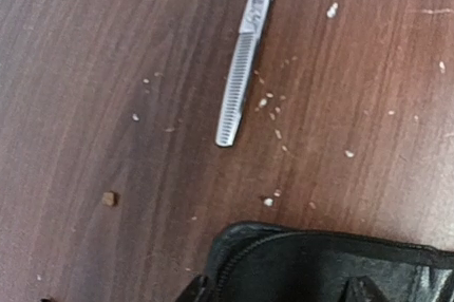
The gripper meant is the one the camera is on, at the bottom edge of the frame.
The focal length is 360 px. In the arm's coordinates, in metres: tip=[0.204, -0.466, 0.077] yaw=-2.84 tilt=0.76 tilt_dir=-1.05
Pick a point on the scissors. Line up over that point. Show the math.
Scissors: pixel (253, 36)
Spot straight below the gripper: (302, 274)
Offset right in the picture ≈ -0.026 m
Offset up in the picture ≈ 0.114 m
Picture right, in the arm's axes = (cos(yaw), sin(yaw)) = (cos(-2.84), sin(-2.84)) = (-0.955, -0.297)
Picture up, in the arm's axes = (-sin(yaw), cos(yaw)) = (0.297, -0.955)
Move = offset right × picture right + offset up × picture up = -0.026 × (-0.955, -0.297) + 0.114 × (0.297, -0.955) = (0.059, -0.101) m
New position = tip + move = (0.204, -0.466) + (0.059, -0.101) = (0.263, -0.567) m
Distance to move = √(0.059² + (-0.101)²) = 0.117 m
Lined up before moving (within 0.02 m)? 0.117 ≥ 0.02, so no
